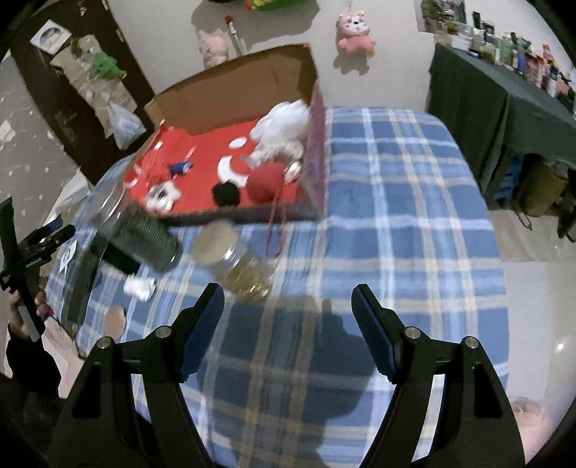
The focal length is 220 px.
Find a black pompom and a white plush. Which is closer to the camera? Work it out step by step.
Black pompom: pixel (225, 192), depth ≈ 26.1 cm
White plush: pixel (162, 196), depth ≈ 31.3 cm
Depths: 26.1 < 31.3
Closer to the camera: black pompom
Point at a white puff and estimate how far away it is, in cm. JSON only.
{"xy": [284, 126], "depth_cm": 25.1}
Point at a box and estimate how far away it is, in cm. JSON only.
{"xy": [230, 90], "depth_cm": 35.7}
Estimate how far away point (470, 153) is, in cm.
58.6
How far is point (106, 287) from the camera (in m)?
0.273
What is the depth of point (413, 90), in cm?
91.2
